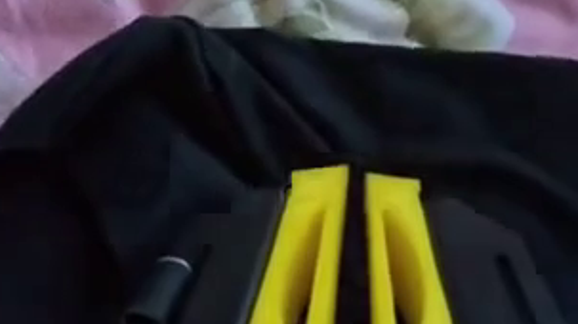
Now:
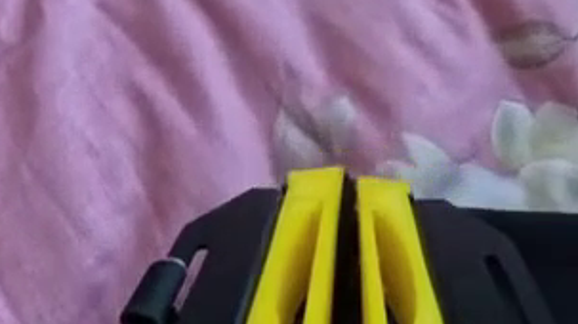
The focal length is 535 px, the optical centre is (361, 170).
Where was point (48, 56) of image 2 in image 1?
out of view
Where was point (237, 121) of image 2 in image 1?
out of view
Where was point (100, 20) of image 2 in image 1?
out of view
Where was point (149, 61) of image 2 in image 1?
out of view
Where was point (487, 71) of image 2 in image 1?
out of view
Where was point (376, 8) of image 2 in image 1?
out of view
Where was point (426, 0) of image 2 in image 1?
out of view
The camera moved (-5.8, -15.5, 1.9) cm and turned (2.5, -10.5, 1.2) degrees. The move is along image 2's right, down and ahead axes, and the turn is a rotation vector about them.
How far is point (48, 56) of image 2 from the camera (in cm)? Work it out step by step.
Same point in image 1: out of view, so can't triangulate
Estimated depth ≈ 30.3 cm
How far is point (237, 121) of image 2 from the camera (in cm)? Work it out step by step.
Same point in image 1: out of view, so can't triangulate
Estimated depth ≈ 30.6 cm
